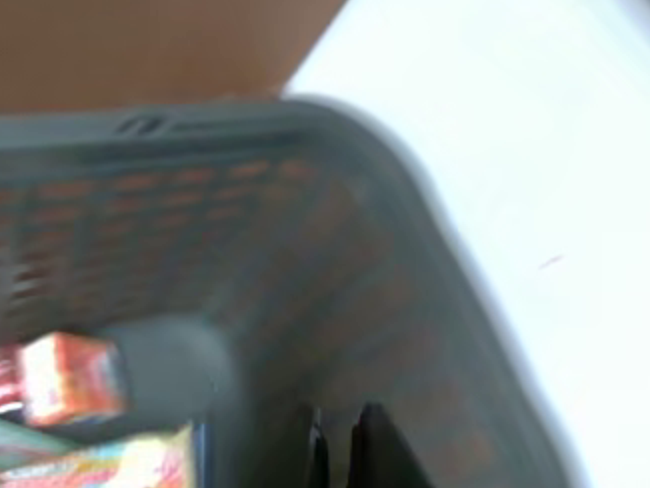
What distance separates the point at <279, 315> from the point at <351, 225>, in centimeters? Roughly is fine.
11 centimeters
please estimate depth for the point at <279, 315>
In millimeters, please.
498 millimeters
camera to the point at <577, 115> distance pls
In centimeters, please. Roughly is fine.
56 centimeters
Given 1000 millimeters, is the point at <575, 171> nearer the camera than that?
yes
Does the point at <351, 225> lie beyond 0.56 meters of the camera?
no
